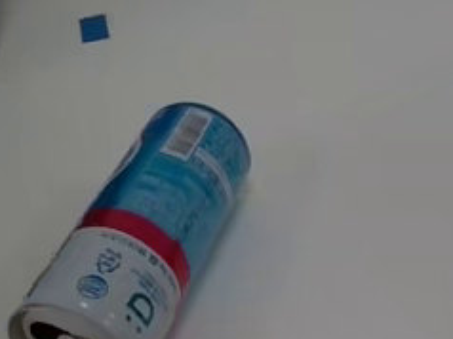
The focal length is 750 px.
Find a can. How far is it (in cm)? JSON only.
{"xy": [101, 313], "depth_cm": 25.7}
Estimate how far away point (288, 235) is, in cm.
34.3
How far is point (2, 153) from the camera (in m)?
0.416
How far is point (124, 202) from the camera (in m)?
0.290
